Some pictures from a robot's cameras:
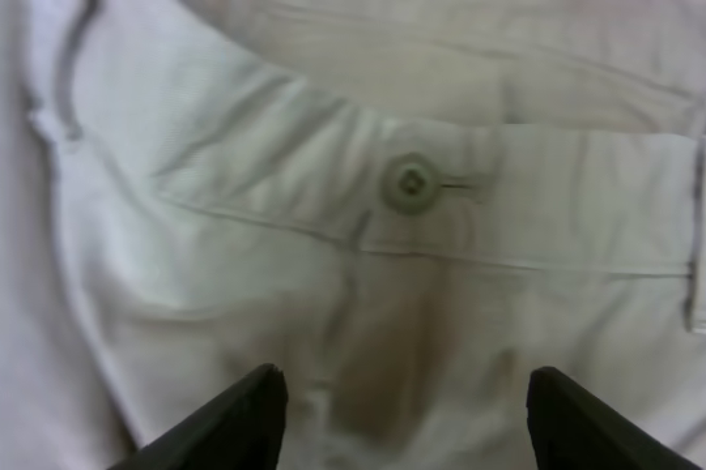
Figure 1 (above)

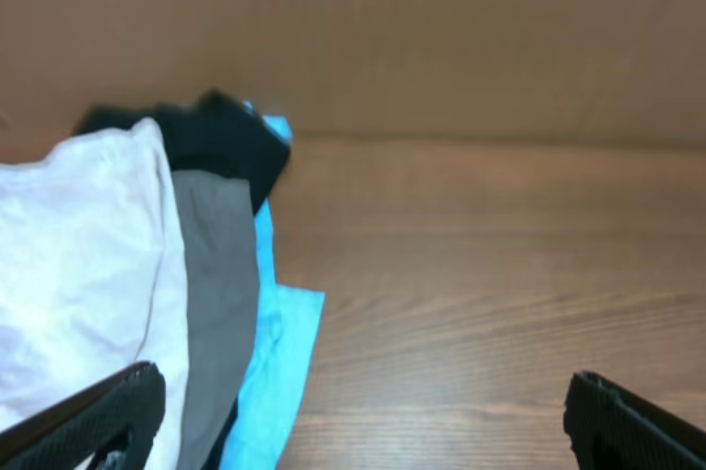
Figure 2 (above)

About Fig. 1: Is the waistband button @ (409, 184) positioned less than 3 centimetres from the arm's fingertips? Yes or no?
No.
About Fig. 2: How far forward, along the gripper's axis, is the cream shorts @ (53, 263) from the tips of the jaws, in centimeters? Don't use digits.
Twenty-nine centimetres.
